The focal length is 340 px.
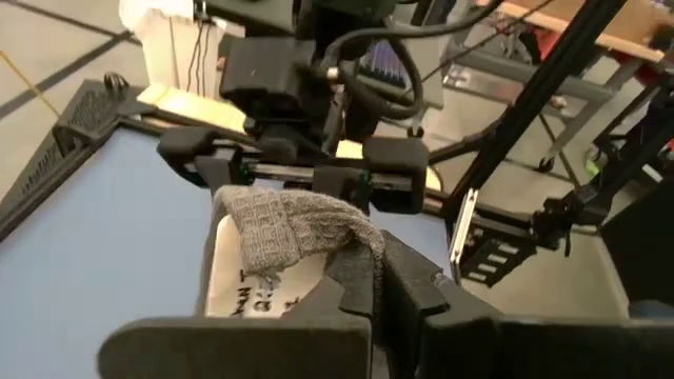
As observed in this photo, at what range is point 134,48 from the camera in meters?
2.53

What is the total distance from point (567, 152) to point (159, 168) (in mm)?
2968

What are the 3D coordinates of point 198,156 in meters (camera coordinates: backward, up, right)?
(-0.225, 0.024, -0.093)

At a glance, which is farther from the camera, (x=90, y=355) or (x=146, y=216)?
(x=146, y=216)

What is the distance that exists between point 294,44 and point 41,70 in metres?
2.75

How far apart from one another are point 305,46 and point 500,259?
826 millimetres

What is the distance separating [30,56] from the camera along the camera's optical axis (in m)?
2.16

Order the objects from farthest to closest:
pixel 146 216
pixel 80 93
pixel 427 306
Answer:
1. pixel 80 93
2. pixel 146 216
3. pixel 427 306

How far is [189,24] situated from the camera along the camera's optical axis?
1753 millimetres

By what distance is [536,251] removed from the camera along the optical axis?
2.649ft

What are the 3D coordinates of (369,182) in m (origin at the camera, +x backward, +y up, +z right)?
(-0.212, 0.006, 0.018)

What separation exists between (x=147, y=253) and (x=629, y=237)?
2.43 metres

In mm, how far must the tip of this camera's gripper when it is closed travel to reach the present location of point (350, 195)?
98

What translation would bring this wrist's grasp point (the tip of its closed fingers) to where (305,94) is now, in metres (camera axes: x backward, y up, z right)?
(-0.088, 0.076, -0.030)

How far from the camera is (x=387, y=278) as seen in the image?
0.08 meters

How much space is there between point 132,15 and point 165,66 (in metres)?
0.29

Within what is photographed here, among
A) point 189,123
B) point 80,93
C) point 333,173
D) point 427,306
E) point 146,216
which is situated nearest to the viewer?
point 427,306

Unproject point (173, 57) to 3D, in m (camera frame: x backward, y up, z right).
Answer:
(-1.909, 0.766, -0.941)

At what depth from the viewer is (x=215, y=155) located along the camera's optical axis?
22.4 centimetres

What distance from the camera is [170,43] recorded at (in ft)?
6.07

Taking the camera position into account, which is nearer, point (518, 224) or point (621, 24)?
point (518, 224)

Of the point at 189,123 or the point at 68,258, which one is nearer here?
the point at 68,258

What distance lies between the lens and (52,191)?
1.911ft

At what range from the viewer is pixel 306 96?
0.652ft

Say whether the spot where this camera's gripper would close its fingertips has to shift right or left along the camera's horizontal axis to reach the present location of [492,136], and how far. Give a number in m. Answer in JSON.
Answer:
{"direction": "right", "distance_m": 0.294}

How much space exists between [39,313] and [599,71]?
125.81 inches

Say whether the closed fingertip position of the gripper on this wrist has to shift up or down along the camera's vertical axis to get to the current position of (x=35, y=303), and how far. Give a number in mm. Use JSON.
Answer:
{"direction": "down", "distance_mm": 135}
